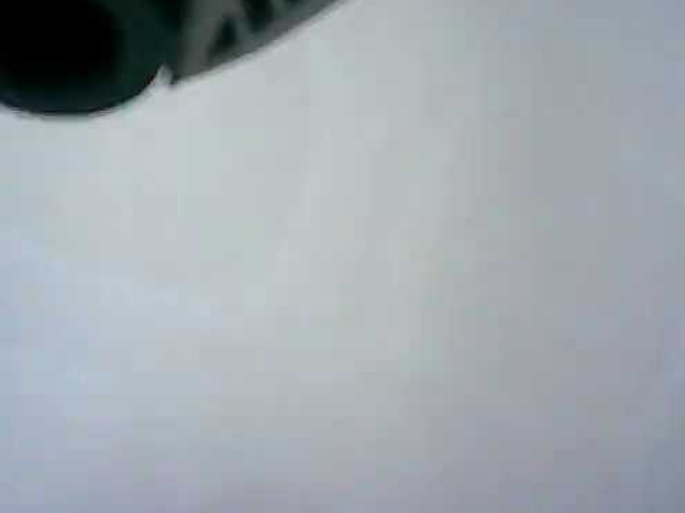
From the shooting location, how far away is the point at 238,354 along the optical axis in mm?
244

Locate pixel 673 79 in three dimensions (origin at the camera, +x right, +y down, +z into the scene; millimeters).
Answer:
(113, -60, 218)

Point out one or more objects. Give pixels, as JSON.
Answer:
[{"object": "black sleeve", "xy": [29, 26]}]

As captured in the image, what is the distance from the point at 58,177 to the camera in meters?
0.230

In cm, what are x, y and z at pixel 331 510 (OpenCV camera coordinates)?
(-0.5, 10.4, 25.8)

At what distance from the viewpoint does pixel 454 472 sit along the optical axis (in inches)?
9.95

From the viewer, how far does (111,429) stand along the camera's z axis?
25.2cm

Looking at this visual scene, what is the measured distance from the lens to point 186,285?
0.780 feet

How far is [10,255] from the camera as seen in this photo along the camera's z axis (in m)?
0.236

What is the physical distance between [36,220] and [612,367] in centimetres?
22.4

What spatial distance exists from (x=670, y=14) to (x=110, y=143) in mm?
198

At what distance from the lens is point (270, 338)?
0.242 meters

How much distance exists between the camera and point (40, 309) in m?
0.241

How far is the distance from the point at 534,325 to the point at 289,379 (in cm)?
9.6

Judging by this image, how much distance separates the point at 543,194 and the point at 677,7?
0.243ft
